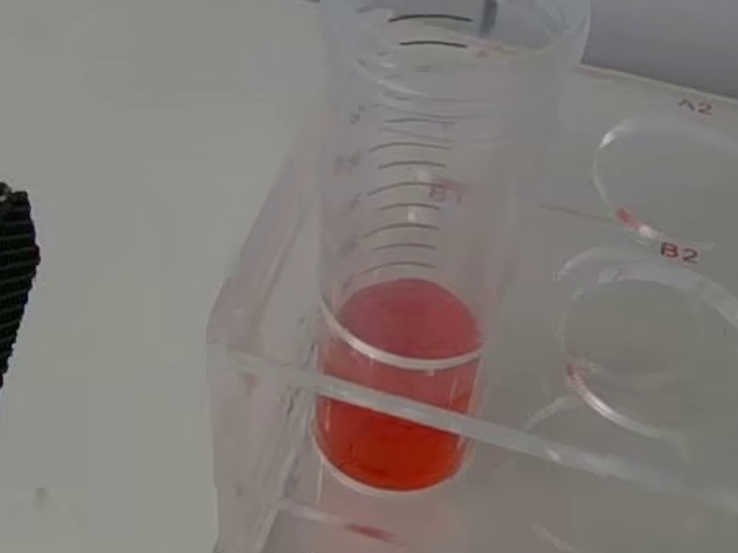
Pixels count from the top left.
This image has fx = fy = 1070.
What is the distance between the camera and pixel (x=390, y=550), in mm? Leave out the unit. 208
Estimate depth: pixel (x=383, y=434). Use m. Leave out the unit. 0.171
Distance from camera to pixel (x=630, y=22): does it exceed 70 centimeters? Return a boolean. False
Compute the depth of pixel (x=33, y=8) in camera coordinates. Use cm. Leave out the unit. 31.1
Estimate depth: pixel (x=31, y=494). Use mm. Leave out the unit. 211
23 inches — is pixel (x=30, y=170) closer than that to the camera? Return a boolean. True
